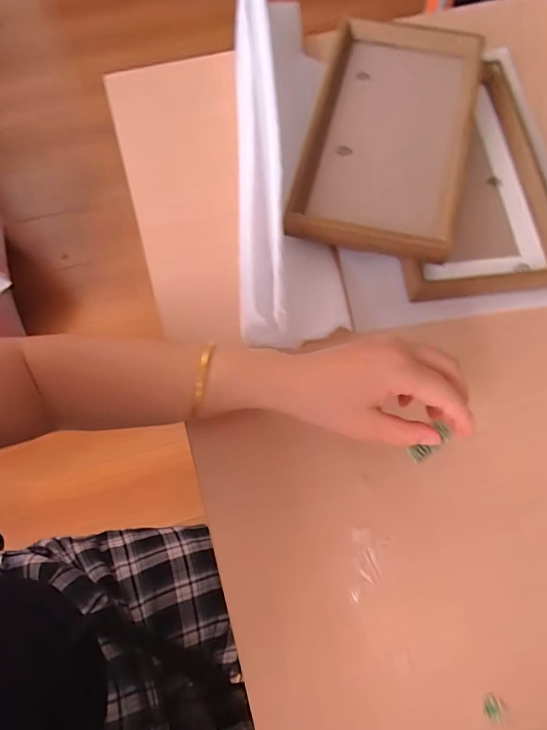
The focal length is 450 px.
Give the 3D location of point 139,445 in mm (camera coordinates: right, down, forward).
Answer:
(-330, 209, 1087)

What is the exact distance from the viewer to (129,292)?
48.96 inches

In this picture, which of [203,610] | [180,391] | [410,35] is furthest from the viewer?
[410,35]

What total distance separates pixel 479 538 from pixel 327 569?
0.120 m

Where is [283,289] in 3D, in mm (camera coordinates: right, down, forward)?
(10, -72, 486)

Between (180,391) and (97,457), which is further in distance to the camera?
(97,457)

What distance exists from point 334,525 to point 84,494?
0.919 m

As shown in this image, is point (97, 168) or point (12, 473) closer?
point (12, 473)

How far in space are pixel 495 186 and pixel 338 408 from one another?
0.305 m

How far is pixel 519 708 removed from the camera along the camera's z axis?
0.277 metres

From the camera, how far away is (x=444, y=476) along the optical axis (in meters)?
0.348

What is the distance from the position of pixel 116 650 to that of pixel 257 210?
403mm

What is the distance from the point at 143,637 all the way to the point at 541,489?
1.262 feet

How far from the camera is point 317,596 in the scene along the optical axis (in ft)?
1.041

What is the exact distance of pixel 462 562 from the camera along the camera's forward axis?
0.319 metres

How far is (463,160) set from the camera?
46.3 centimetres

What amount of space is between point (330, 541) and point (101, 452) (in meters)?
0.892

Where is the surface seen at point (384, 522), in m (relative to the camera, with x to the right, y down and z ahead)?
(0.086, 0.125, 0.332)

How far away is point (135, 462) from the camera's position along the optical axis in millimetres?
1090

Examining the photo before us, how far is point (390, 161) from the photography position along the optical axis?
18.00 inches

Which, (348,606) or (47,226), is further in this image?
(47,226)

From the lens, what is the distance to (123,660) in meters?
0.373

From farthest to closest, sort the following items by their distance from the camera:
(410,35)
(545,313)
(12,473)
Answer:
(12,473), (410,35), (545,313)
